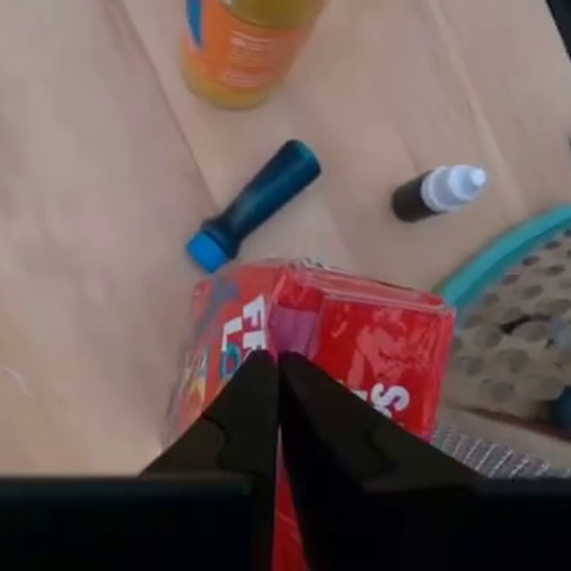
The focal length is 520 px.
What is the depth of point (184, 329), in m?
0.215
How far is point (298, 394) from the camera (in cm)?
8.4
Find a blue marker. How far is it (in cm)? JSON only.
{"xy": [256, 202], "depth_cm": 21.1}
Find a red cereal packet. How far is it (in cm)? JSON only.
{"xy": [356, 343], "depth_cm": 11.0}
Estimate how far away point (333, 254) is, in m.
0.229
